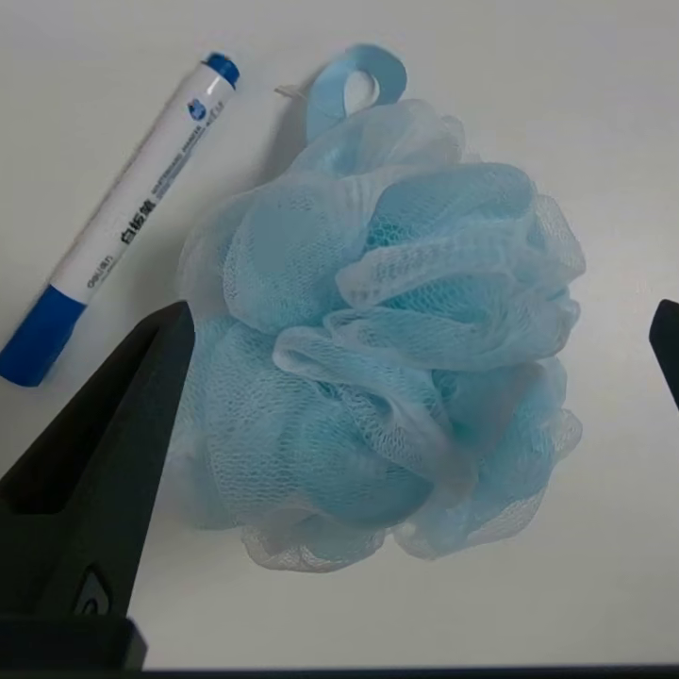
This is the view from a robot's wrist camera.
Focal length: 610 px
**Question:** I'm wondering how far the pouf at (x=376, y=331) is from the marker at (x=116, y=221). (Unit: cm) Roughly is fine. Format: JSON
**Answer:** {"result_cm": 15}

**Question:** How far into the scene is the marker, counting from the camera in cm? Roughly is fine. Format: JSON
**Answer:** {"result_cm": 25}

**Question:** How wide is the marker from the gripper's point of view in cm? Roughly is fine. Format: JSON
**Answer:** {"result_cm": 2}

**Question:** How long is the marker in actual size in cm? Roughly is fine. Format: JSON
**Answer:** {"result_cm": 16}

